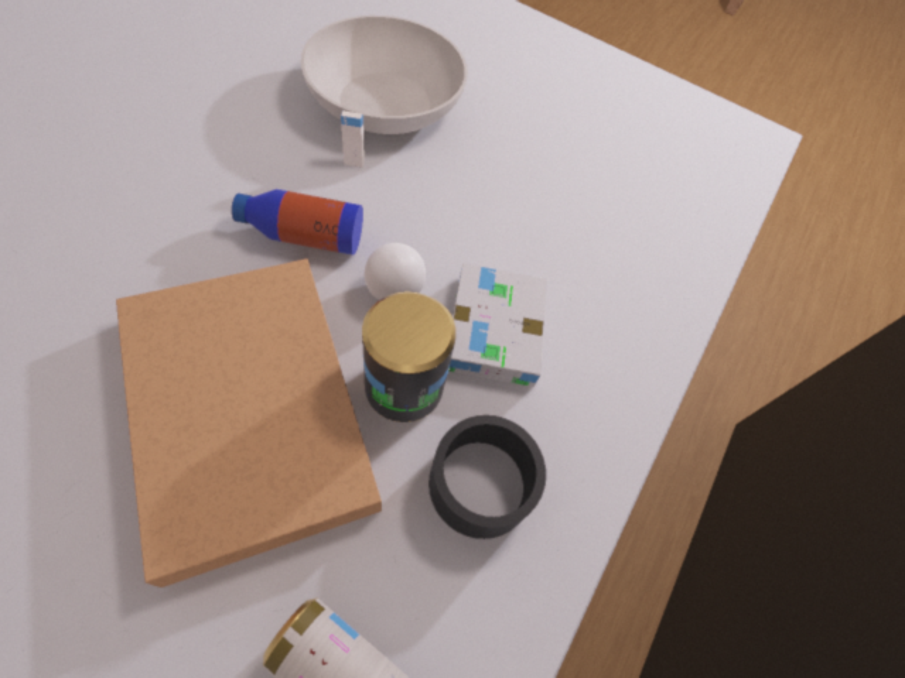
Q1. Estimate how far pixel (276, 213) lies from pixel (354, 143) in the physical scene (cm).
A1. 14.3 centimetres

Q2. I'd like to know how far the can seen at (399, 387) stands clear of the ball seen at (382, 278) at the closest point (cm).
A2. 4.3 centimetres

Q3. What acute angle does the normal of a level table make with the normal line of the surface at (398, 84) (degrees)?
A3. 0°

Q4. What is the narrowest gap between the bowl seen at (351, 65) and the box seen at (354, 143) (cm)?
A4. 1.5 centimetres

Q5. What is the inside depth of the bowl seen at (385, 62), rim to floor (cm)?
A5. 5.4 centimetres

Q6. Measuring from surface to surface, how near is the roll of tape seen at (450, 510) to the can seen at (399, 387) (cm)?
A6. 3.2 centimetres

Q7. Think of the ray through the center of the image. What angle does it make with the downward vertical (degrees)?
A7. 31°

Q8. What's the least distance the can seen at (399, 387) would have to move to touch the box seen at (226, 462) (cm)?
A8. 1.7 centimetres

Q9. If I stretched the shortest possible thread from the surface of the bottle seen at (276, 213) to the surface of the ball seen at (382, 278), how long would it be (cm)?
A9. 2.5 centimetres

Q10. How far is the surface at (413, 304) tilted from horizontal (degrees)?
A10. 0°

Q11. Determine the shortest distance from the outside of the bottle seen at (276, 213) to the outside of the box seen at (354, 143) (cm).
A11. 9.2 centimetres

